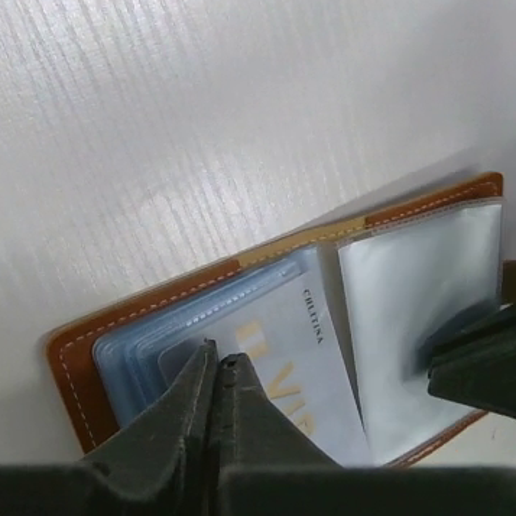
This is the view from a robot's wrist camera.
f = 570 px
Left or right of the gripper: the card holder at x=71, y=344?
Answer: Left
